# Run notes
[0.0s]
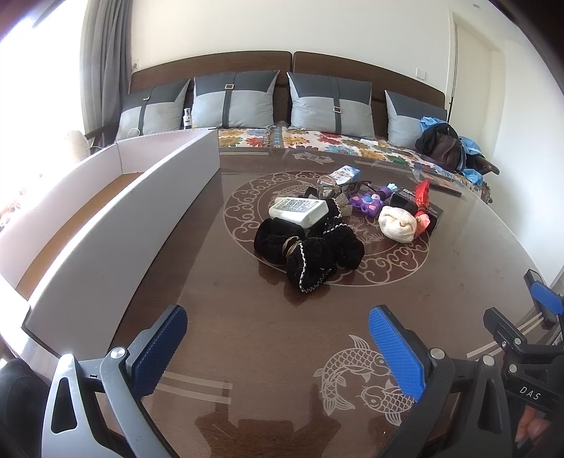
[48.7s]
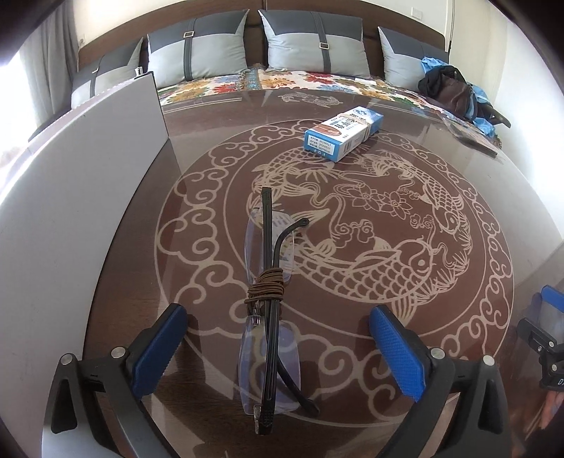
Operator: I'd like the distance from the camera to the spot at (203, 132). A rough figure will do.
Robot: ~0.24 m.
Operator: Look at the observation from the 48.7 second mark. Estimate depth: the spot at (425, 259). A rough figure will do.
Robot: ~0.13 m.
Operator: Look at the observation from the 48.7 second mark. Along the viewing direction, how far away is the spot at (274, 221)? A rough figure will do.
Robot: ~0.15 m.
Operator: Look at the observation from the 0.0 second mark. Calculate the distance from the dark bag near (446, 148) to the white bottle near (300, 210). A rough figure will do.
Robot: ~1.34 m.
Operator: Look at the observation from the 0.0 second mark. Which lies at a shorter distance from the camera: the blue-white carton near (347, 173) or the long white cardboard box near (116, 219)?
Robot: The long white cardboard box.
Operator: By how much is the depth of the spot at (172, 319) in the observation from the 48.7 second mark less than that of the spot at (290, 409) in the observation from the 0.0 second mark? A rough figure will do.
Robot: 0.04 m.
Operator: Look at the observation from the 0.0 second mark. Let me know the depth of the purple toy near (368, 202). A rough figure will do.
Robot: ~0.35 m.
